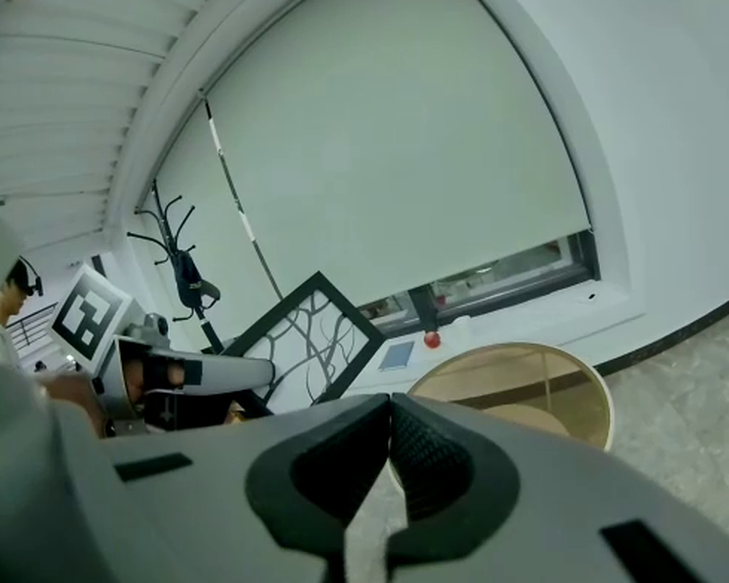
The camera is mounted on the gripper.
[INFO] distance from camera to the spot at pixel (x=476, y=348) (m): 0.75
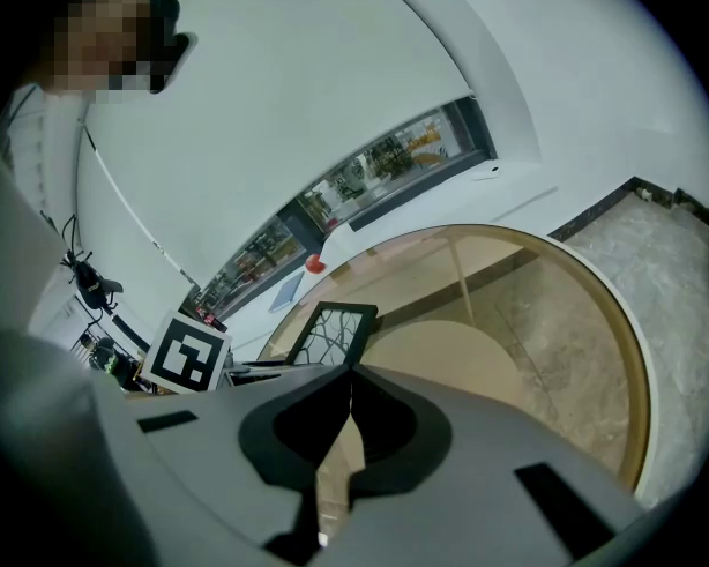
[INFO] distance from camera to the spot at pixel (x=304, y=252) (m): 0.88
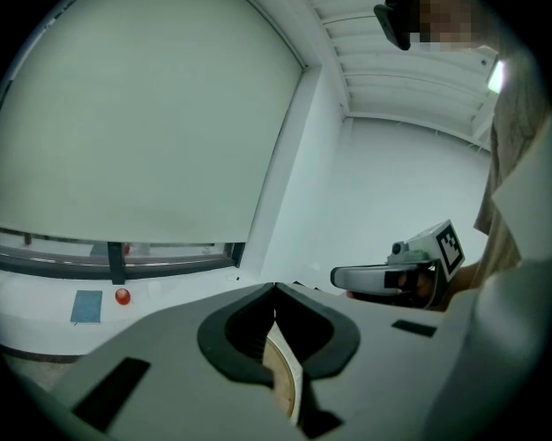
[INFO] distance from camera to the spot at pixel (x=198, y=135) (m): 0.56
